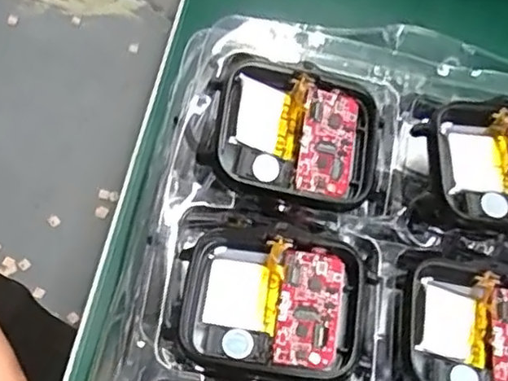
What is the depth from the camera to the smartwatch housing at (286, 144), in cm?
16.9
